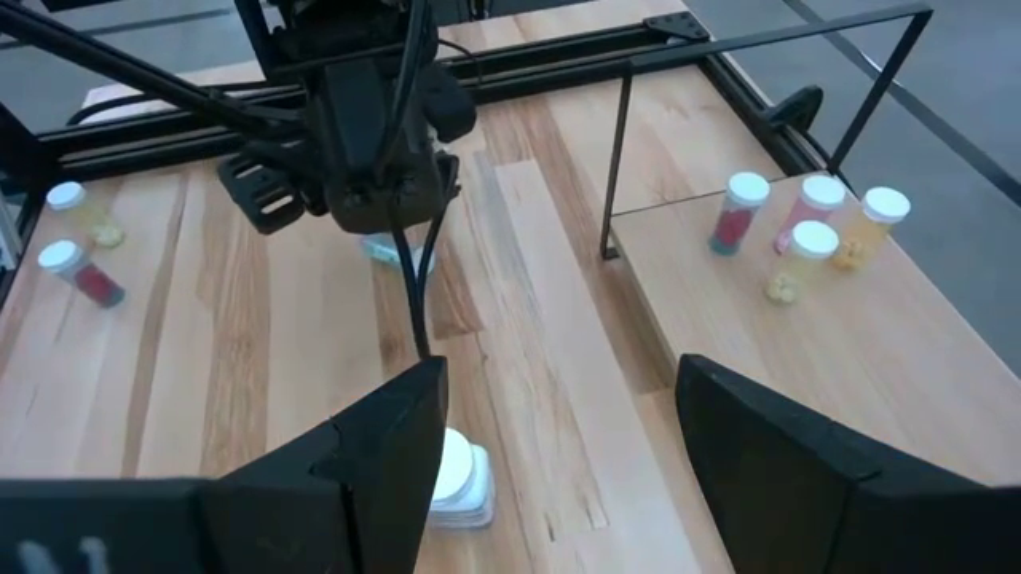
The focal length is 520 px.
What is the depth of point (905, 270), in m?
0.374
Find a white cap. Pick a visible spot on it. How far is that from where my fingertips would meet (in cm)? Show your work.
Where the fingertips would meet: at (570, 378), depth ≈ 10.9 cm
White cap: at (814, 236), depth ≈ 31.8 cm
Forward = object depth − fingertip depth = 31.8 − 10.9 = 20.9 cm
Right of the fingertips ≈ 17.1 cm
Down from the fingertips ≈ -5.1 cm
Total distance = √(forward² + right² + down²) = √(20.9² + 17.1² + (-5.1)²) = 27.5 cm
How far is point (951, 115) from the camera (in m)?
1.781
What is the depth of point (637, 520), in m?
0.330
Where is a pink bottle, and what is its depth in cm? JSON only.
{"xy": [820, 200], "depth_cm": 33.6}
